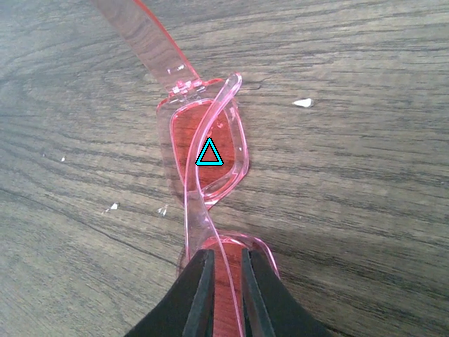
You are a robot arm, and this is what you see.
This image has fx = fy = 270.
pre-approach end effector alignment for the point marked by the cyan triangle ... 1.0 cm left; 1.8 cm up.
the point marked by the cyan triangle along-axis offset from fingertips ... 6.4 cm.
